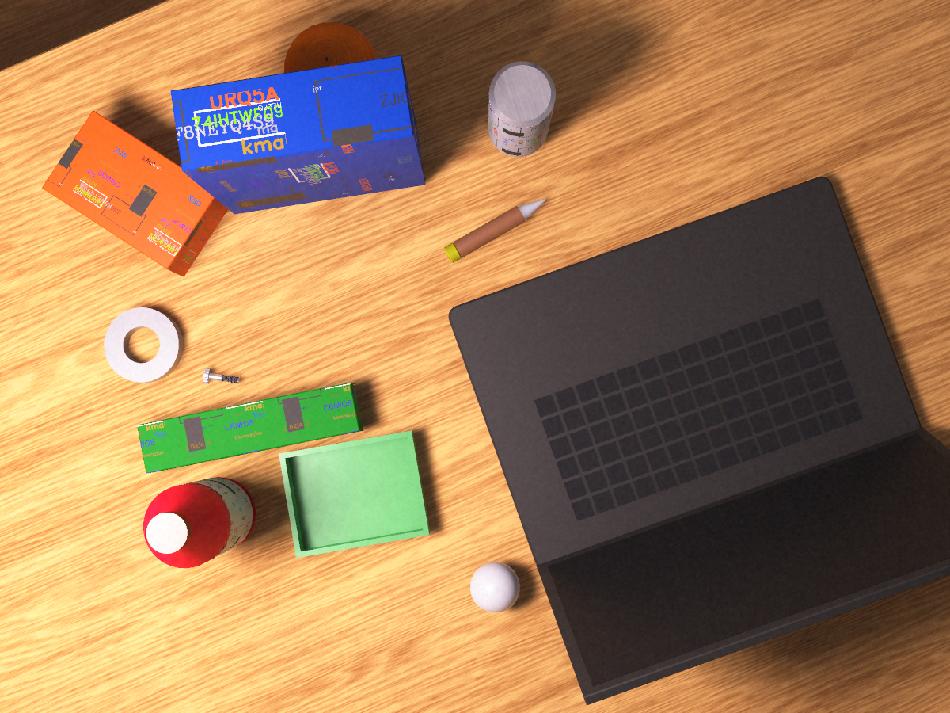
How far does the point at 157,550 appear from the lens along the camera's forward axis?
1.024 m

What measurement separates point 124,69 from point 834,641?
2.628 ft

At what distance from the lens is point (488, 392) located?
3.997 ft

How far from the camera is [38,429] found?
1.231 m

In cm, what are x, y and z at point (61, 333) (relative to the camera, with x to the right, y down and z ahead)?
(-36.4, -2.0, 123.4)

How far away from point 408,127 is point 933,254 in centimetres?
50.6

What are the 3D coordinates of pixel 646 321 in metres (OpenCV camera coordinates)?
(0.149, -0.031, 1.220)

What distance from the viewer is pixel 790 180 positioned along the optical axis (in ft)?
4.059

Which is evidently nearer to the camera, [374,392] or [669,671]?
[669,671]

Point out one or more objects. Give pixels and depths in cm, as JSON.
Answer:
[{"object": "bottle", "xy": [198, 521], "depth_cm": 105.5}, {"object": "ball", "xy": [495, 587], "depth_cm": 118.0}]

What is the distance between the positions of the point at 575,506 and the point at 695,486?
0.106m

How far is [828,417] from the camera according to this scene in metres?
1.215

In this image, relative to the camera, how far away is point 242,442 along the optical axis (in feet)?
3.903

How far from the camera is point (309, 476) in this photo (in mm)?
1225

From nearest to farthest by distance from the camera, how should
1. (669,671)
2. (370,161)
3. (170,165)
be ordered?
(669,671) < (370,161) < (170,165)

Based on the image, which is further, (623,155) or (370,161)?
(623,155)

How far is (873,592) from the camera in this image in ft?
3.307

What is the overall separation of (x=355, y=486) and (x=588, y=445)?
8.10 inches
